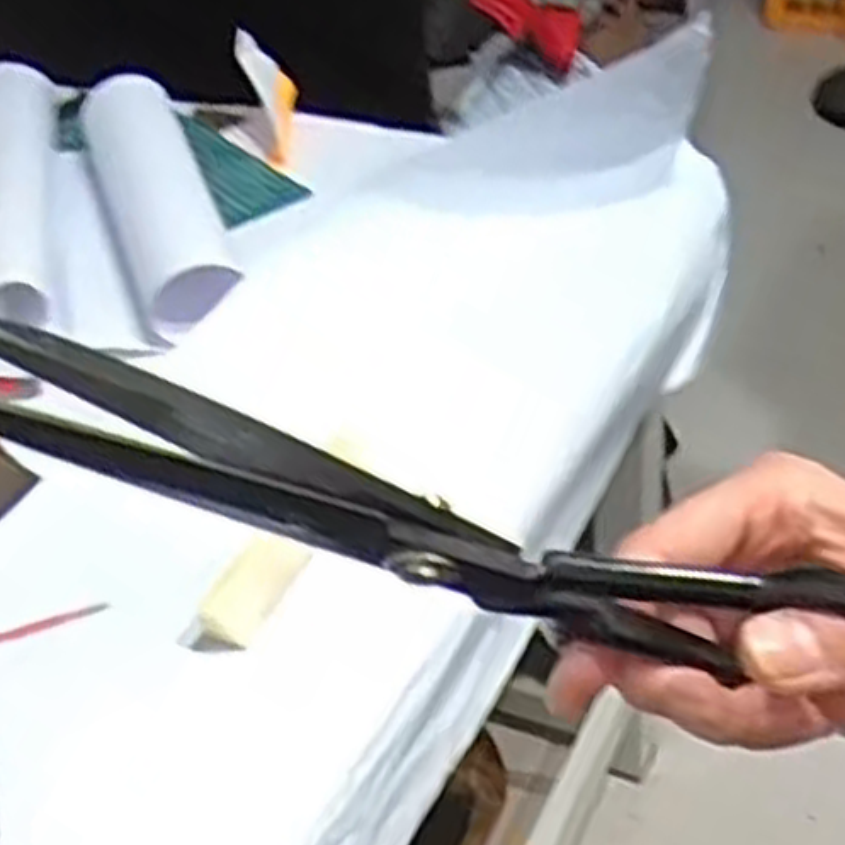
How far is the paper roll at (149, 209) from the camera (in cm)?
97.9
